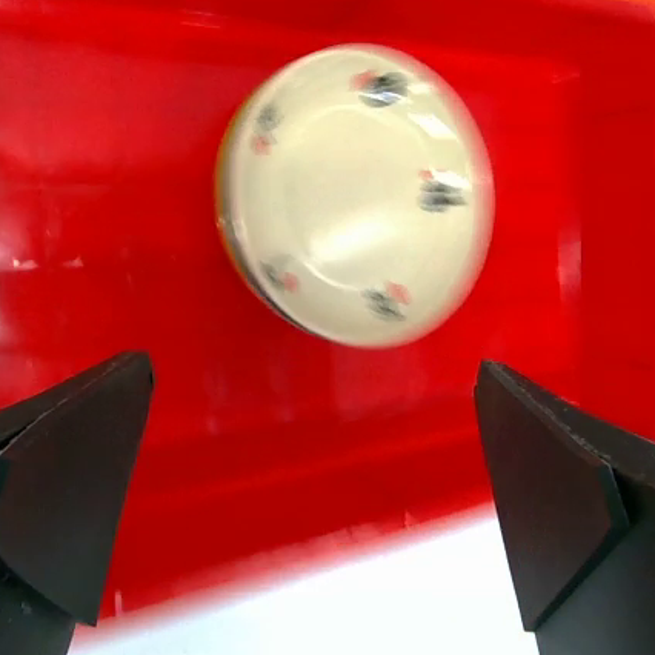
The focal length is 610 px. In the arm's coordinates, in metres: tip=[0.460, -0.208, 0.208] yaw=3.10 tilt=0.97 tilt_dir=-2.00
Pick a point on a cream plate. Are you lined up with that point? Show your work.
Cream plate: at (357, 189)
Spot straight below the gripper: (152, 330)
Gap right in the picture ~ 0.102 m
Gap up in the picture ~ 0.075 m
Picture right, in the arm's axes = (cos(yaw), sin(yaw)) = (cos(3.10), sin(3.10)) = (-0.999, 0.042)
Picture up, in the arm's axes = (-sin(yaw), cos(yaw)) = (-0.042, -0.999)
Move = gap right * picture right + gap up * picture up = 0.102 * (-0.999, 0.042) + 0.075 * (-0.042, -0.999) = (-0.105, -0.071) m
Goal = tip + move = (0.460, -0.208) + (-0.105, -0.071) = (0.355, -0.279) m
Length of the move = sqrt((-0.105)**2 + (-0.071)**2) = 0.127 m
Lined up (within 0.02 m)? 0.127 >= 0.02, so no
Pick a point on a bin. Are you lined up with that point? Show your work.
Bin: at (74, 159)
Spot straight below the gripper: (152, 330)
Gap right in the picture ~ -0.039 m
Gap up in the picture ~ 0.083 m
Picture right, in the arm's axes = (cos(yaw), sin(yaw)) = (cos(3.10), sin(3.10)) = (-0.999, 0.042)
Picture up, in the arm's axes = (-sin(yaw), cos(yaw)) = (-0.042, -0.999)
Move = gap right * picture right + gap up * picture up = -0.039 * (-0.999, 0.042) + 0.083 * (-0.042, -0.999) = (0.035, -0.085) m
Goal = tip + move = (0.460, -0.208) + (0.035, -0.085) = (0.495, -0.293) m
Length of the move = sqrt(0.035**2 + (-0.085)**2) = 0.092 m
Lined up (within 0.02 m)? 0.092 >= 0.02, so no
